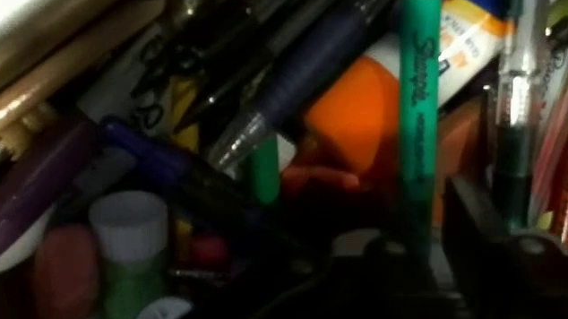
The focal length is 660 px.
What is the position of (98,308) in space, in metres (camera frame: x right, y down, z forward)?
(-0.050, 0.040, 0.179)

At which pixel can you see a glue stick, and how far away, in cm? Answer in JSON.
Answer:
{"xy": [357, 111], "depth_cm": 18.2}

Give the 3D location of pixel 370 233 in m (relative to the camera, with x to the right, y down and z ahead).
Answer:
(0.023, 0.020, 0.174)

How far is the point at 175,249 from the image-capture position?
0.177 meters

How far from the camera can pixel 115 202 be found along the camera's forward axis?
17.2 centimetres

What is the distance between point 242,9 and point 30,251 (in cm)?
9.0

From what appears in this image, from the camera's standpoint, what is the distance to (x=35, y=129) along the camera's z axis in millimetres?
169

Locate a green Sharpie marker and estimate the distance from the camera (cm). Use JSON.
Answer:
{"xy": [419, 90], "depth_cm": 16.8}

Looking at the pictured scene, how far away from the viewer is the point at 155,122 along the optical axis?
16.0cm

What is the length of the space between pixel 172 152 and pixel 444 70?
0.078m

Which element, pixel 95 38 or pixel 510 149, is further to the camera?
pixel 510 149

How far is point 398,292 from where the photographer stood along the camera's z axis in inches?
4.14

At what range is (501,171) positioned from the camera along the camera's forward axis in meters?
0.188

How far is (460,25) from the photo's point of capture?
0.180 meters

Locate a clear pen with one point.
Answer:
[527,45]

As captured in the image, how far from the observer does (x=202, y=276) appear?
17.4cm

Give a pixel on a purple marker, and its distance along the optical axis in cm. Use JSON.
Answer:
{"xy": [21, 206], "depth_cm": 16.4}

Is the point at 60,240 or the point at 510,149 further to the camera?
the point at 510,149

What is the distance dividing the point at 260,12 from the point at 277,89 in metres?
0.021

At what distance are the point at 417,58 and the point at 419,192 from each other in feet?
0.114
